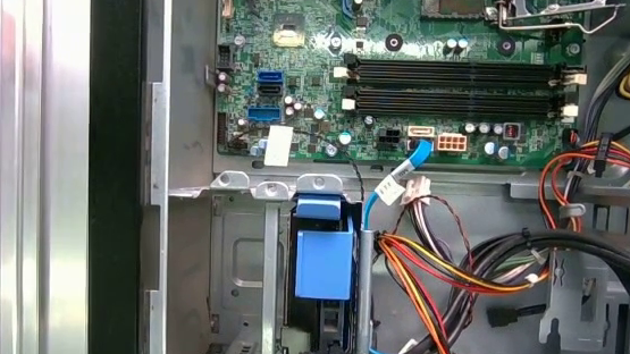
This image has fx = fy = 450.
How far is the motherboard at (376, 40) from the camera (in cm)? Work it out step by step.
Physical size: about 24.4 cm
Edges: (218, 36), (582, 46)
Apparent size = sqrt((582 - 218)^2 + (46 - 36)^2) = 364 px
Distance from the camera = focal length * physical size / apparent size = 450 * 24.4 / 364 = 30.2 cm
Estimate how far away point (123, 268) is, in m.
0.161
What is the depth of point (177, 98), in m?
0.246
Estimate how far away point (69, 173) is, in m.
0.341
